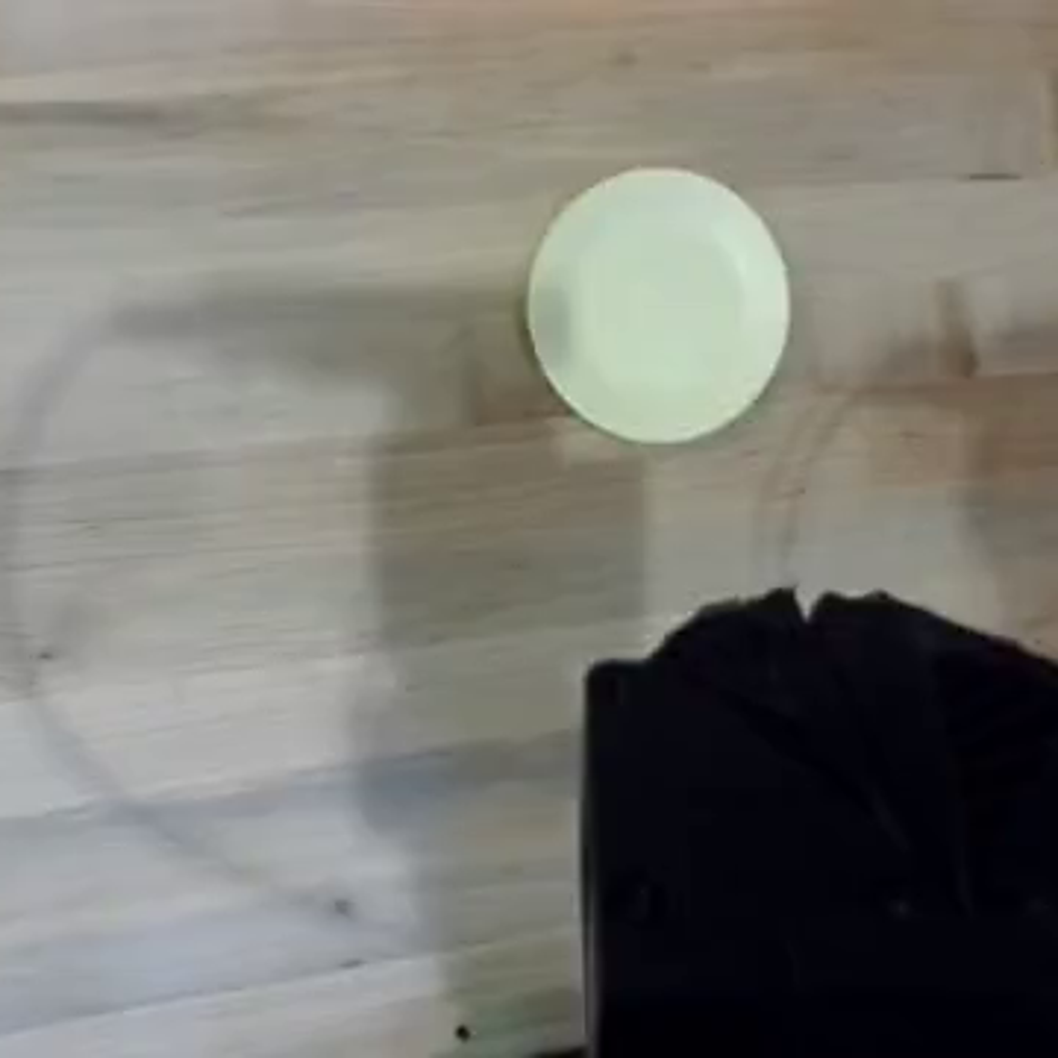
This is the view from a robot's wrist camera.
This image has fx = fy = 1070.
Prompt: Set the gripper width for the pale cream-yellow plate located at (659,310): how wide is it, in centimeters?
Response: Around 11.5 centimetres, I'd say.

